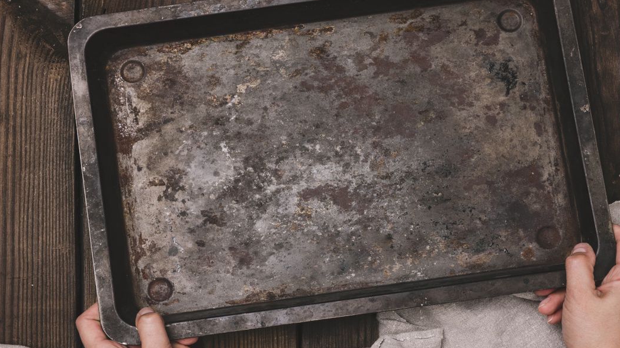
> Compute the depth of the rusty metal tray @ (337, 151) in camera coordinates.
It's 594mm away.
